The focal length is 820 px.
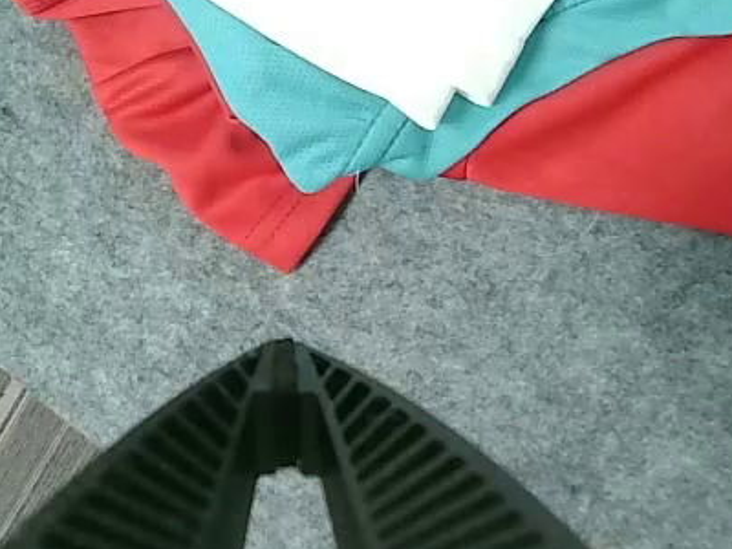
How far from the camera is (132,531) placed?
0.09m

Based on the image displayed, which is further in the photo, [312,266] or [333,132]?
[312,266]

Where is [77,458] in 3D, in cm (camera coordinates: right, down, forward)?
(-37.3, 23.7, 107.7)

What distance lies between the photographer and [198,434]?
108 mm

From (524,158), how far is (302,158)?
6.3cm

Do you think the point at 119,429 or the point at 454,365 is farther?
the point at 119,429

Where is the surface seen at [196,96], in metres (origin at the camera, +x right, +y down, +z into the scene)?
(-0.053, -0.055, 0.252)

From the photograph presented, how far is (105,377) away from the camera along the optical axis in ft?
0.92

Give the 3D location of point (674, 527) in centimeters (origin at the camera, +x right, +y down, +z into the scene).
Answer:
(8.5, 7.0, 23.6)

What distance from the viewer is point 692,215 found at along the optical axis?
226mm

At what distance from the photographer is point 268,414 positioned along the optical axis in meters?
0.12

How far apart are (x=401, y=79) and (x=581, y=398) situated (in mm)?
105

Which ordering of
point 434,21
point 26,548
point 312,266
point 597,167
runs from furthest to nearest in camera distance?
1. point 312,266
2. point 597,167
3. point 434,21
4. point 26,548

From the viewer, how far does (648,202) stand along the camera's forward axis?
0.750 ft

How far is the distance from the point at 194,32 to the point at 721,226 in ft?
0.49

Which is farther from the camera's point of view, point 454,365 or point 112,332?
point 112,332

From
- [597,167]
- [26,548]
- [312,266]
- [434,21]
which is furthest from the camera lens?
[312,266]

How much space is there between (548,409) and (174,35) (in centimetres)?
16.0

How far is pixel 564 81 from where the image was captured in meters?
0.23

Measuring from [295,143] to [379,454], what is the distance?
0.12m

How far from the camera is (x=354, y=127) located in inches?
8.43

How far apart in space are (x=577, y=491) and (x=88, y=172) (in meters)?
0.18

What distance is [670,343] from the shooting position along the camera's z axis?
23.3 cm
